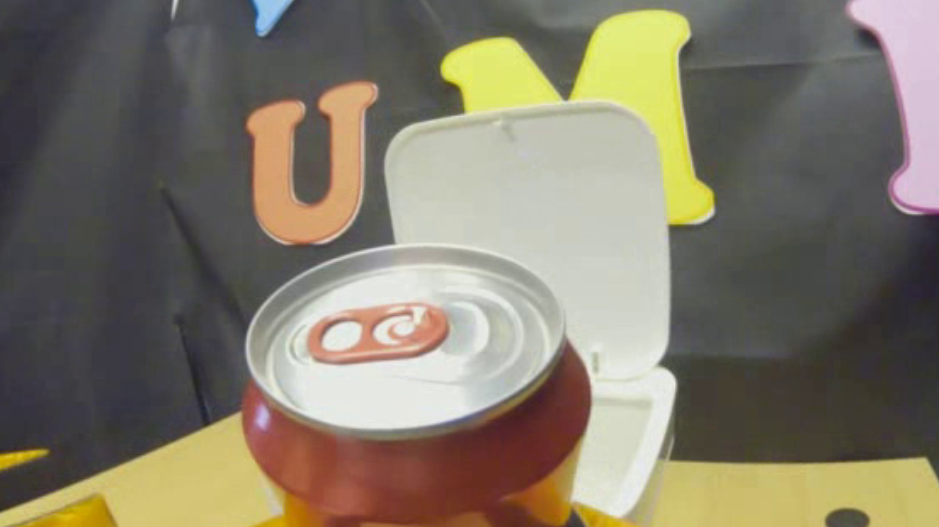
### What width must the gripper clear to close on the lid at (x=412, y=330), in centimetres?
5.2 centimetres

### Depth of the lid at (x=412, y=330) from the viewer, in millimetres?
88 millimetres

